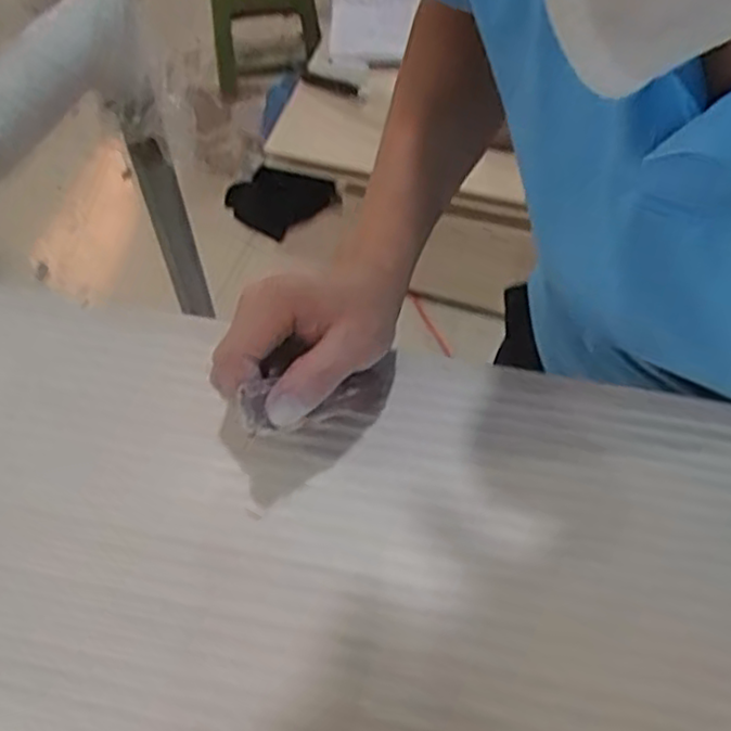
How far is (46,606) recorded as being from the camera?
39.9 cm

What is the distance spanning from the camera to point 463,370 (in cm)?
47.4

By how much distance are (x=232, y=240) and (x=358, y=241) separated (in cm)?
142.9

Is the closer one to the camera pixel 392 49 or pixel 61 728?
pixel 61 728

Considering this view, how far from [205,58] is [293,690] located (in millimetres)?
2251

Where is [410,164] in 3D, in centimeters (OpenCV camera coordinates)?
(2.9, -12.8, 48.9)

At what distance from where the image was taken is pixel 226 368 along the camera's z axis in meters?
0.40

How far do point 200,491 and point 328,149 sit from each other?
1.18m

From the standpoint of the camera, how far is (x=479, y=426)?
456 millimetres

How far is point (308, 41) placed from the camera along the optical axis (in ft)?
6.74

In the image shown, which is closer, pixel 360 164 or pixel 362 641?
pixel 362 641

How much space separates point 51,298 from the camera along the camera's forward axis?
1.67 meters

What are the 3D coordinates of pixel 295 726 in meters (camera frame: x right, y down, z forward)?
(-0.034, 0.175, 0.372)

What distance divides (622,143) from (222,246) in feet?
5.11

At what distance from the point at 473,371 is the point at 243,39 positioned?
1.88 meters

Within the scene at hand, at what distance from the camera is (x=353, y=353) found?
41.3 centimetres

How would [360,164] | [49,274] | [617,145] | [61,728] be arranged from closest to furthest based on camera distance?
[617,145], [61,728], [360,164], [49,274]

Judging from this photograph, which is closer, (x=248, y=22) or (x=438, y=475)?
(x=438, y=475)

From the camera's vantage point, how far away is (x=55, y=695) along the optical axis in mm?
377

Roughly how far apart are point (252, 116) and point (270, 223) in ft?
1.25

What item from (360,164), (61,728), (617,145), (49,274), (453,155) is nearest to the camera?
(617,145)

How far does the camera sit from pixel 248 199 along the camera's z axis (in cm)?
187.0

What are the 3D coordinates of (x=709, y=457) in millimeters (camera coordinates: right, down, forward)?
(205, 55, 457)
